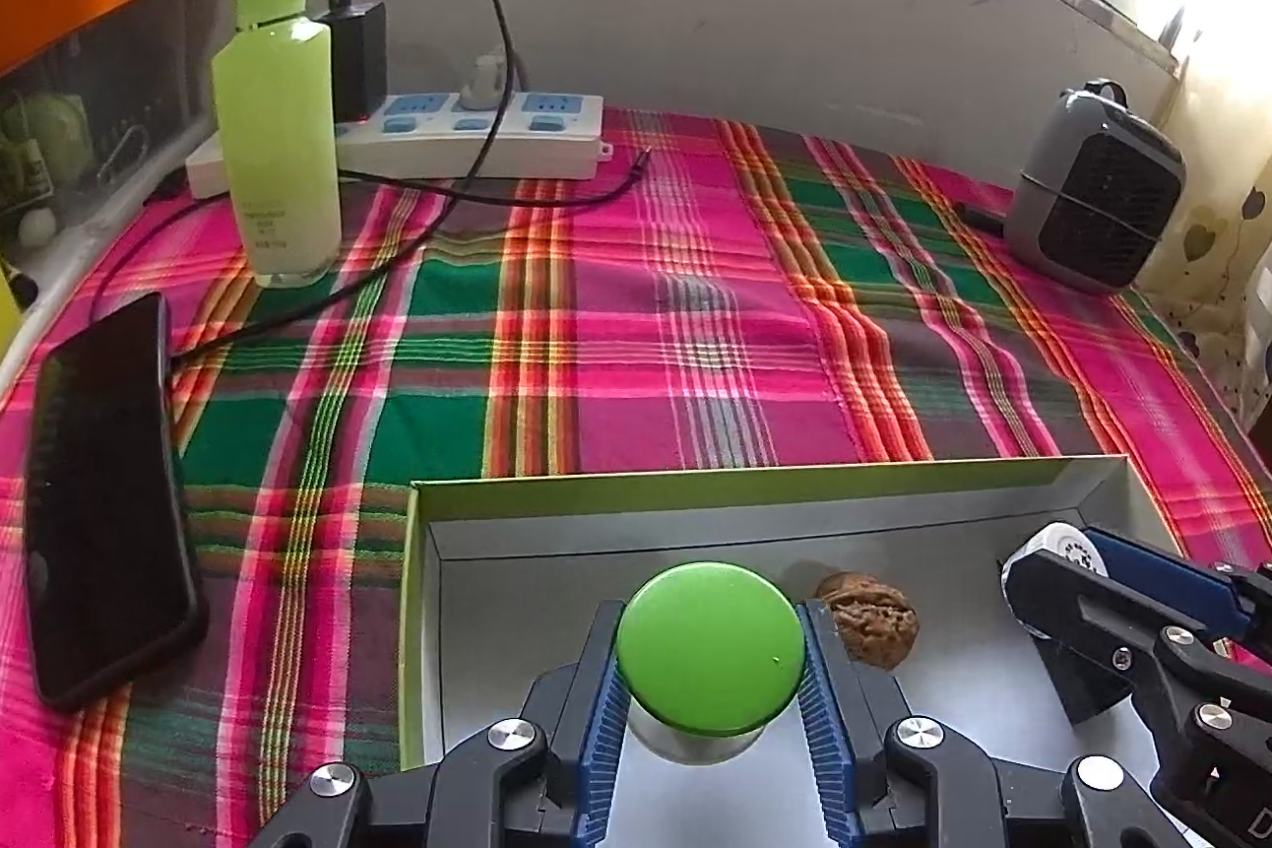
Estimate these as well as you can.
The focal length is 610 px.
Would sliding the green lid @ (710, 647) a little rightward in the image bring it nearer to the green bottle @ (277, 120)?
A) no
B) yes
A
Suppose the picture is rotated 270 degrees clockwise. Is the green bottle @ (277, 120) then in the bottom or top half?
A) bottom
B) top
A
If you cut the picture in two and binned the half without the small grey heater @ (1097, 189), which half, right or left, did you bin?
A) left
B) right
A
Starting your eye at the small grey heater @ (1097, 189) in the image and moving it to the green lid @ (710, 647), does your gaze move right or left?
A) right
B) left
B
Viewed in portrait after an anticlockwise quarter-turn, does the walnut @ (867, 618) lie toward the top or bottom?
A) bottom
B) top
B
